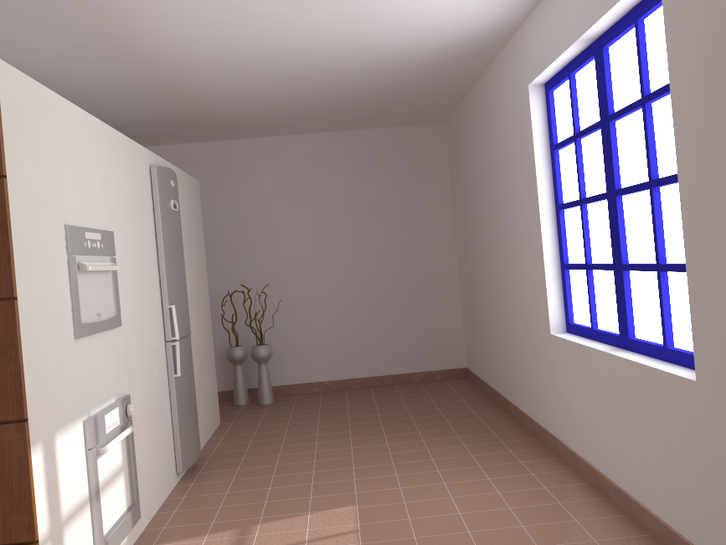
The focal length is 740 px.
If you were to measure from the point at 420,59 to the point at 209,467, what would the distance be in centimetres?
295

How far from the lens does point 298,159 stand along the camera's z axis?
7.17m

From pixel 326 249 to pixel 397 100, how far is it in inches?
69.6

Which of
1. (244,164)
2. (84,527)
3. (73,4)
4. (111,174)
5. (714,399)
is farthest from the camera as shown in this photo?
(244,164)

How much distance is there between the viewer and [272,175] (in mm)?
7159

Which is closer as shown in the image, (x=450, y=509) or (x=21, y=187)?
(x=21, y=187)

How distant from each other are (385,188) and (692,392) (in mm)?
4882

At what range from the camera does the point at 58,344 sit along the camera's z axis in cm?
278

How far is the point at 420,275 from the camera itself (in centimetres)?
722

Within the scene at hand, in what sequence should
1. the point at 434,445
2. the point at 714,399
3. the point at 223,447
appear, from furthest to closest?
the point at 223,447 → the point at 434,445 → the point at 714,399

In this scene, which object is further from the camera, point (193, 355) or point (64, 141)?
point (193, 355)

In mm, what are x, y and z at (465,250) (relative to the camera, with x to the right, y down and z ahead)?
(932, -199, 6761)

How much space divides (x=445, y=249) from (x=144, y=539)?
437 cm

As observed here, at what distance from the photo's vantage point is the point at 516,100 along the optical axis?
452 centimetres

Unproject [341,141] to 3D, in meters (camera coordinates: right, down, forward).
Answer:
(-0.21, -1.28, 7.18)

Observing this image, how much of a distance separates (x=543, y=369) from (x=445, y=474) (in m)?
0.89

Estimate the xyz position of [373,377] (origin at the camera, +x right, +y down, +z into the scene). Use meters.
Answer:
(0.10, 1.02, 7.21)

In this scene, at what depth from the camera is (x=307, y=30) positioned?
4021 mm

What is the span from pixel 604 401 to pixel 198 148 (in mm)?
4893

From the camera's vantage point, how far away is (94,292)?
321cm

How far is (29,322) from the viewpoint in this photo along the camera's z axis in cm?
254

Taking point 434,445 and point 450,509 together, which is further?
point 434,445

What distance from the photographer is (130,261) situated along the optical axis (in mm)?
3843
